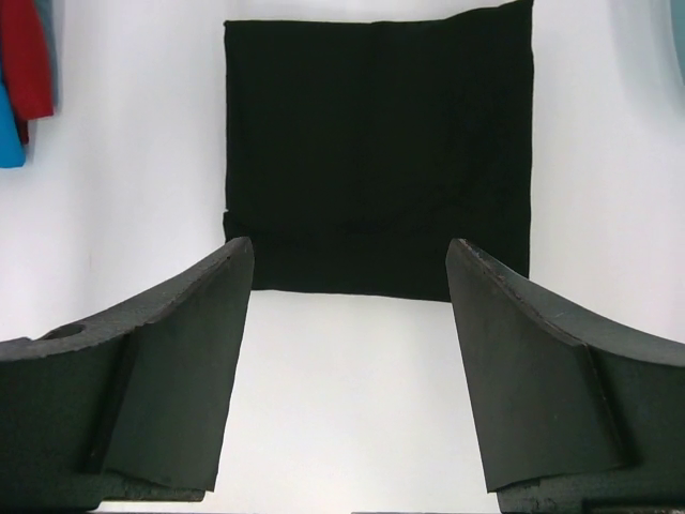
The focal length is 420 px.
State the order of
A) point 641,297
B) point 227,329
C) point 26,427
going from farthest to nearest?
point 641,297, point 227,329, point 26,427

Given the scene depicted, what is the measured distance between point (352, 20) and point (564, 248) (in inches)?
12.83

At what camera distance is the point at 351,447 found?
40.2 cm

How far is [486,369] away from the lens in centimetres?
11.4

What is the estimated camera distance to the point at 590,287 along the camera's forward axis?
0.39 metres

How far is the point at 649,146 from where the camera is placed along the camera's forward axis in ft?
1.33

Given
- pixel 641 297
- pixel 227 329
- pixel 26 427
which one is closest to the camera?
pixel 26 427

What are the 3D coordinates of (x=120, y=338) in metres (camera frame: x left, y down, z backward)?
(0.040, 0.017, -0.070)

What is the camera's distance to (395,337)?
0.41 metres

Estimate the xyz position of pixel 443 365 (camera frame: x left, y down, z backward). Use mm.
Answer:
(-90, 119, -399)

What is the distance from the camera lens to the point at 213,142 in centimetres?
46.6

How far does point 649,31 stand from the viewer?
0.42 meters

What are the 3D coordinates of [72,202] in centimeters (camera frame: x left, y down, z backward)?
(33.3, -4.8, -47.8)

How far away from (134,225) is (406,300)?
0.32 meters

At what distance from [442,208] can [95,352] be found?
1.197 ft

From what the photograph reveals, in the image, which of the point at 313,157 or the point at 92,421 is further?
the point at 313,157

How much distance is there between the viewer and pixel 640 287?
15.19 inches

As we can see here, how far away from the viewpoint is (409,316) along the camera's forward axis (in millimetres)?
410

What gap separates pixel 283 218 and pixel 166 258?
0.14 metres

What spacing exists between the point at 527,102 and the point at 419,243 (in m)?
0.17

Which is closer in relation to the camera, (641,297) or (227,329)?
(227,329)

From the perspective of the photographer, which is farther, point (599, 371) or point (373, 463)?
point (373, 463)

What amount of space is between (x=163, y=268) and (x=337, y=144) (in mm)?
236
